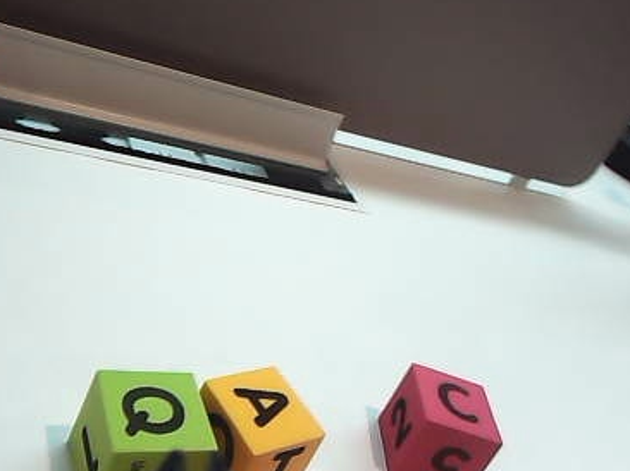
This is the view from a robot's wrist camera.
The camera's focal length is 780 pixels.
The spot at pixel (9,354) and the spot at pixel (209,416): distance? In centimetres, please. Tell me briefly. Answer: Looks like 12.3 centimeters.
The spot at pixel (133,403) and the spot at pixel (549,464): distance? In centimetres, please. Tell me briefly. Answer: Looks like 32.5 centimeters.
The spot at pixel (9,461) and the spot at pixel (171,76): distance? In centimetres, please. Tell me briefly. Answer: Looks like 45.6 centimeters.
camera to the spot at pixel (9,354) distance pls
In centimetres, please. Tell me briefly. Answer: I'd estimate 43.8 centimeters.
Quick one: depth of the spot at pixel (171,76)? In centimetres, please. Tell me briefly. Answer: Maybe 75.2 centimeters.
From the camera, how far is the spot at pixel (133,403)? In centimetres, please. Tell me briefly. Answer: That's 37.7 centimeters.
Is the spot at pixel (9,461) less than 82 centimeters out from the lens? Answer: yes
